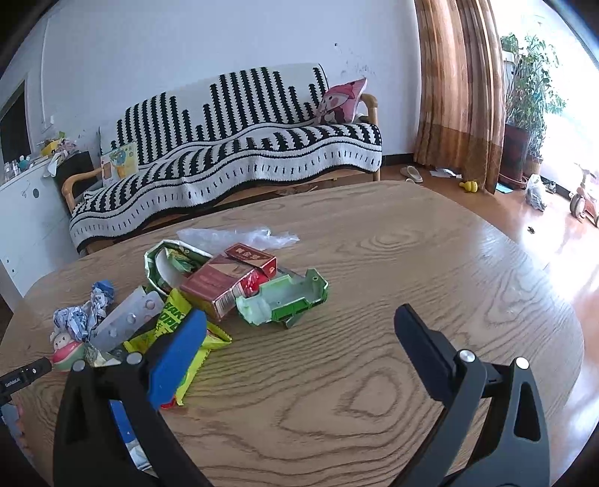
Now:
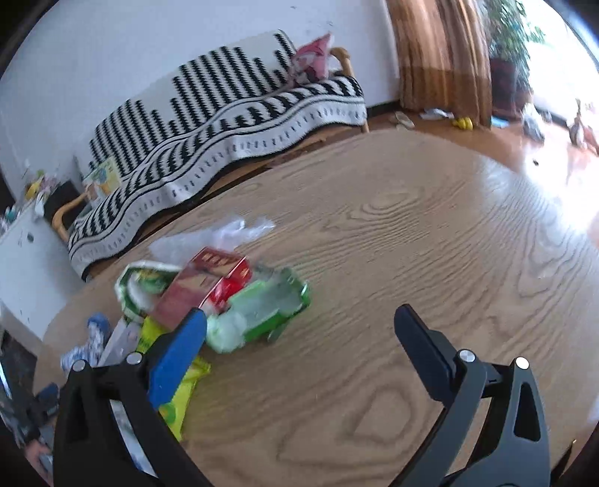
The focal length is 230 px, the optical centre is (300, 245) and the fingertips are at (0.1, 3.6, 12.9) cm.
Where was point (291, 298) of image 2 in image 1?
[311, 294]
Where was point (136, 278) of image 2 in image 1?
[166, 254]
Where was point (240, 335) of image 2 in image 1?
[266, 315]
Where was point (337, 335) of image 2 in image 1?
[341, 330]
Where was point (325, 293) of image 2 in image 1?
[334, 298]
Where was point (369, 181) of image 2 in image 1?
[378, 221]
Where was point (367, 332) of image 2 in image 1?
[365, 330]
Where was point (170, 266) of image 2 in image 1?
[203, 252]
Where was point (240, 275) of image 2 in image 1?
[268, 270]
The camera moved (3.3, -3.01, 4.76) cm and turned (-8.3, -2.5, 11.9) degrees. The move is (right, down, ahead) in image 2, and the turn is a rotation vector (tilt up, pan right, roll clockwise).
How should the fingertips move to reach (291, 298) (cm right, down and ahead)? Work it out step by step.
Same point in image 1: (311, 294)
Lens distortion: small
Corrected for the turn = (311, 294) rotated by (8.3, 2.5, -11.9) degrees = (327, 256)
Disparity in y = 256 - 298 = -42 px
Pixels from centre = 256 - 245 = 11 px
Depth = (focal length * move down - pixels from centre * move ahead) / disparity = (230 * (-3.01) - 11 * 4.76) / (-42) = (-692.3 - 52.36) / (-42) = -744.66 / (-42) = 17.7 cm
Right of the camera = (x - centre x) * depth / focal length = (291 - 300) * 17.7 / 230 = -0.7 cm
Down from the camera = (y - centre y) * depth / focal length = (298 - 245) * 17.7 / 230 = 4.1 cm
From the fingertips = (right, down, depth) - fingertips = (-0.7, 4.1, 17.7) - (0.1, 3.6, 12.9) = (-0.8, 0.5, 4.8) cm
Would the fingertips close on that exact spot? no
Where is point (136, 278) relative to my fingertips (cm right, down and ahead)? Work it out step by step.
Same point in image 1: (166, 254)
Lens distortion: too large to triangulate
Depth: about 19.9 cm
Right of the camera: about -17.5 cm
Down from the camera: about 3.5 cm
From the fingertips = (right, down, depth) - fingertips = (-17.5, 3.5, 19.9) - (0.1, 3.6, 12.9) = (-17.6, -0.1, 7.0) cm
Would the fingertips close on that exact spot? no
